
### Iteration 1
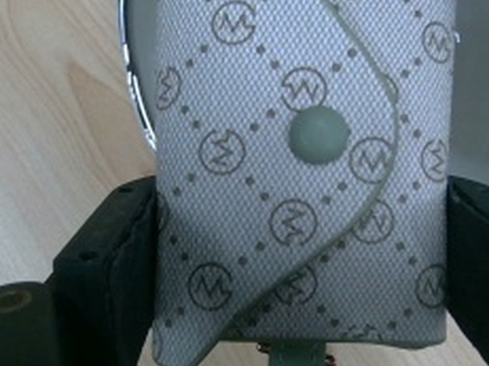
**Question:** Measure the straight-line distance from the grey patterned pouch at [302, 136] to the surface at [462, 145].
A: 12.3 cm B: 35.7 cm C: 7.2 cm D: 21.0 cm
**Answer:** C


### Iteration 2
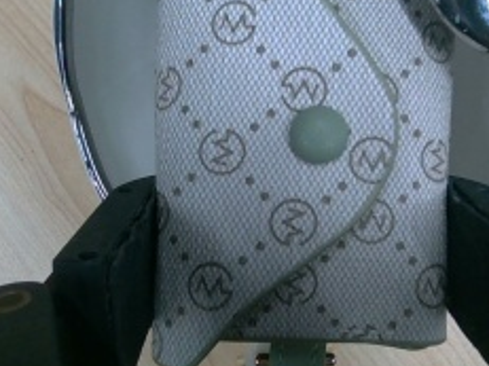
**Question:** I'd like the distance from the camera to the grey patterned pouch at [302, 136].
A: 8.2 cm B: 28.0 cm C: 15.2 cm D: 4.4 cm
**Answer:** A

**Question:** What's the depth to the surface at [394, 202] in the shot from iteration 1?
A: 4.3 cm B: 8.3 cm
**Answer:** B

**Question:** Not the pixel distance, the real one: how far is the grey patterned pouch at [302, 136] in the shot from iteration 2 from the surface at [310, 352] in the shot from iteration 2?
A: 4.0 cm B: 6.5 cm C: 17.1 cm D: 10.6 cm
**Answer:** A


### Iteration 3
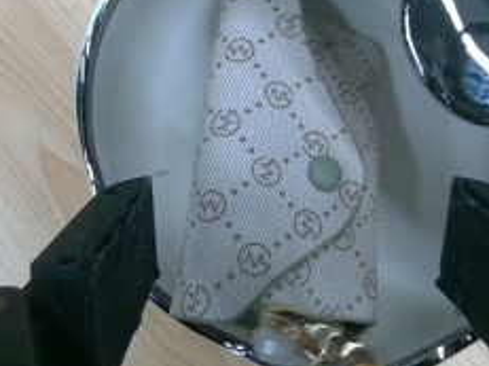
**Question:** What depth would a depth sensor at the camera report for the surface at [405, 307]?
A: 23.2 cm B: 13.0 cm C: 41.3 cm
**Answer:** B

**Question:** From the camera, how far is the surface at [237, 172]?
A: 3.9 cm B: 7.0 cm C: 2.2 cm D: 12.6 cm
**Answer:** D

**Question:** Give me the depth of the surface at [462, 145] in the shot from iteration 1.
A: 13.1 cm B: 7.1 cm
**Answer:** A


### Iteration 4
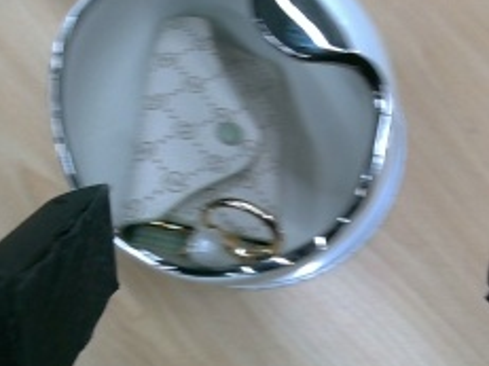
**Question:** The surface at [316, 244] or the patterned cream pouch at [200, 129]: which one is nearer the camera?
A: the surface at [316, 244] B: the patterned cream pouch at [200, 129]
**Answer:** A

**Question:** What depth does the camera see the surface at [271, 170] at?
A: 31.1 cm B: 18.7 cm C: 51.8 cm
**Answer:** B

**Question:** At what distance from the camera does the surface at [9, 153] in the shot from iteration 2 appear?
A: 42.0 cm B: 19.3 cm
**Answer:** B

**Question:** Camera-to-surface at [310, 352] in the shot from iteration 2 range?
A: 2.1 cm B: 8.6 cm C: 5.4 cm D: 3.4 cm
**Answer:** B

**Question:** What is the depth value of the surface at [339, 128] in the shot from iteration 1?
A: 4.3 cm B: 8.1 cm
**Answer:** B

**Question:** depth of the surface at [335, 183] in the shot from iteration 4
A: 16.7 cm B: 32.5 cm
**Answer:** A

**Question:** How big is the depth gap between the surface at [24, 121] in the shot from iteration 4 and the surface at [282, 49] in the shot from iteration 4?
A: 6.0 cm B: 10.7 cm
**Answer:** B

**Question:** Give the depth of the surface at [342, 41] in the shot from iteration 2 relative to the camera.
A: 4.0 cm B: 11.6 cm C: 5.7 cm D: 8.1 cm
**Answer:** D

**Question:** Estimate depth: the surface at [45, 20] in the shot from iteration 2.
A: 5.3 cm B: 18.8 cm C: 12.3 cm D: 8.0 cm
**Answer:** B

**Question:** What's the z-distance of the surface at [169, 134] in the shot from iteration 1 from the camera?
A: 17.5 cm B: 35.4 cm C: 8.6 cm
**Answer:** C

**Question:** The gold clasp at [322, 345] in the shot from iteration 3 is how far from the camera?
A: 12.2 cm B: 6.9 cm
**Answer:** A

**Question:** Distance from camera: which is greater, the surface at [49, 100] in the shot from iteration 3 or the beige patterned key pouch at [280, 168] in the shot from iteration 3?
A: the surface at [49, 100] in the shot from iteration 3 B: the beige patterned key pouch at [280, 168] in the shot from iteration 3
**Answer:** A

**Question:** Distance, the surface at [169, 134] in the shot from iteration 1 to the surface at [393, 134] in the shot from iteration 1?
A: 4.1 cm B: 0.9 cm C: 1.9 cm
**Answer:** A

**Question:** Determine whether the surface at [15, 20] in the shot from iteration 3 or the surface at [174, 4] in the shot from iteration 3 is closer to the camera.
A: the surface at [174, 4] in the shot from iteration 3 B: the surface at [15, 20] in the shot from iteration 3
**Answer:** A

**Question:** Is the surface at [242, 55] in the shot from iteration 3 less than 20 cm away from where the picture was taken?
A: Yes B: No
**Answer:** A

